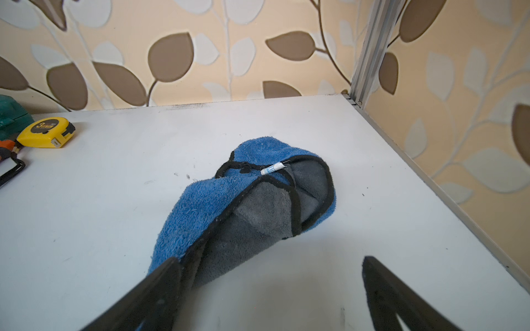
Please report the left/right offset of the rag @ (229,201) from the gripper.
0.040 m left
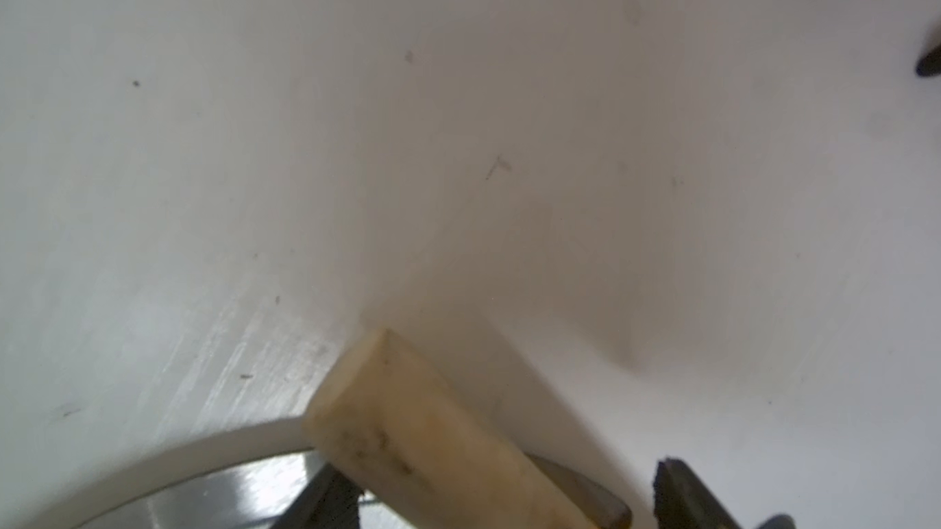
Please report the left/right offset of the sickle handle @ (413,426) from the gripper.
0.016 m left
